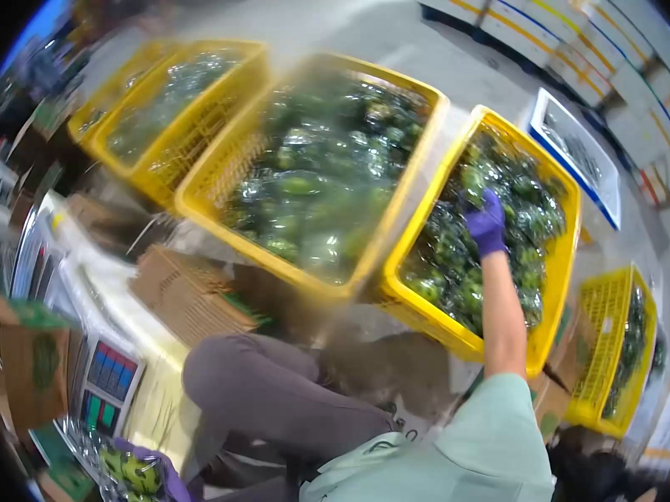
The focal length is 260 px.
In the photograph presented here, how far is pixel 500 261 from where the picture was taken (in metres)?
0.390

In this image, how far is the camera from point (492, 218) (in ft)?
1.400

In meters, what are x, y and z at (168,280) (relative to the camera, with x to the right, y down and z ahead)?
(-0.353, 0.061, 0.460)

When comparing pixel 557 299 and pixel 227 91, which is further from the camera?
pixel 227 91

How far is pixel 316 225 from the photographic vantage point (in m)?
0.532

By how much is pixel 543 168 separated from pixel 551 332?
47.7cm

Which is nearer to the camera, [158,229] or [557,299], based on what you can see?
[557,299]

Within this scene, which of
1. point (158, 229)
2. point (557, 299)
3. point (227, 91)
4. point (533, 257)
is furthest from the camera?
point (158, 229)

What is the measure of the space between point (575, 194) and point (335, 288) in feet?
2.468

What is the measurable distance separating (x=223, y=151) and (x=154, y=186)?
0.226m

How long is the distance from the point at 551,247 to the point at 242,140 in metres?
0.861

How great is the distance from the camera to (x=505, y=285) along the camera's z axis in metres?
0.354

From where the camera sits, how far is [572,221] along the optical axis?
48.6 cm

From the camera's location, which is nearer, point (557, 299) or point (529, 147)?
point (557, 299)

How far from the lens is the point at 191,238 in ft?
2.410

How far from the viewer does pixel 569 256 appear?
17.87 inches

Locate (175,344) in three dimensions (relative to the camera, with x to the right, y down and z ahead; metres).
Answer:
(-0.302, 0.173, 0.395)

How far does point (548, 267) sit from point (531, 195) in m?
0.232

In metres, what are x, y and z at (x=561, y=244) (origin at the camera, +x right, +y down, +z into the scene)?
(0.608, -0.023, 0.494)

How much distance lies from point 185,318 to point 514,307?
1.952 ft

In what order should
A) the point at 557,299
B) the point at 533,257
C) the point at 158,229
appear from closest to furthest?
the point at 557,299 → the point at 533,257 → the point at 158,229

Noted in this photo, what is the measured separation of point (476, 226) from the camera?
1.504 feet

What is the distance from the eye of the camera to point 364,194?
52.8 cm
